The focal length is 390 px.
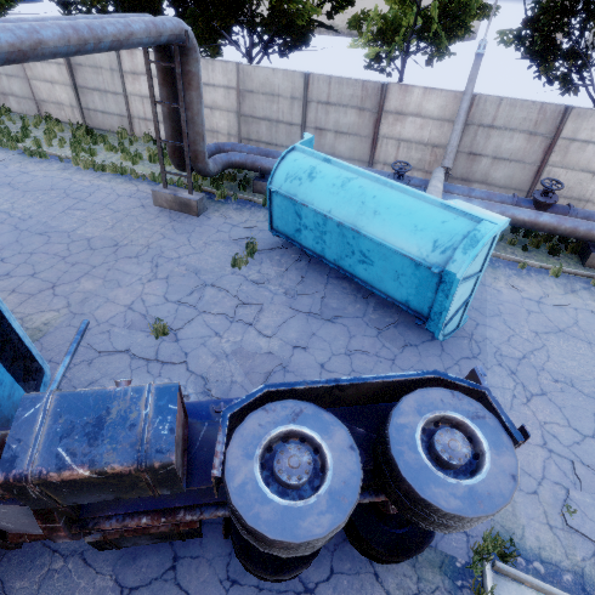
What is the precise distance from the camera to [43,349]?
7894 millimetres

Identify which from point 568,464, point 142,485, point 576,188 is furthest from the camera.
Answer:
point 576,188

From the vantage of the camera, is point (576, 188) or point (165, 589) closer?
point (165, 589)

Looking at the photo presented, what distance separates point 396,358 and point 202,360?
4.13 meters

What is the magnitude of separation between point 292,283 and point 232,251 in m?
2.19

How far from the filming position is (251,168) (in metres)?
14.0

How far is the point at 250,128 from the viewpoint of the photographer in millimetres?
16323

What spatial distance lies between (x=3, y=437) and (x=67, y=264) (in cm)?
753

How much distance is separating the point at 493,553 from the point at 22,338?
7633mm

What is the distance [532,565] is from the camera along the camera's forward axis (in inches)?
218

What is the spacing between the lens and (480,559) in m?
5.48

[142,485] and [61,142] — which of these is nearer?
[142,485]

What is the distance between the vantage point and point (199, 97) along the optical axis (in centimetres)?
1143

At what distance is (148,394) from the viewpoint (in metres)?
3.58

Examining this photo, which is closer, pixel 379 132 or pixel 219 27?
pixel 379 132

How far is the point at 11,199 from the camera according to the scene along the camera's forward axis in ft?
42.1

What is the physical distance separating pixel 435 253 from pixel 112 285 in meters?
7.65

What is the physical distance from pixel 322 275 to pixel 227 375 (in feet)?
13.7

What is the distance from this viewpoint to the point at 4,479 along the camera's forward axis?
3.02 metres

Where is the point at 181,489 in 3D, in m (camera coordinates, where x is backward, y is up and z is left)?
(-3.75, -1.87, 1.13)

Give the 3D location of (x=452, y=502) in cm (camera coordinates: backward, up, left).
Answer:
(-348, -181, -137)

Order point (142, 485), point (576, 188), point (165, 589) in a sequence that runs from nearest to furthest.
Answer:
1. point (142, 485)
2. point (165, 589)
3. point (576, 188)

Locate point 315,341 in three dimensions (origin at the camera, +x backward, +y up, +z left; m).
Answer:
(-8.66, -0.99, -0.38)
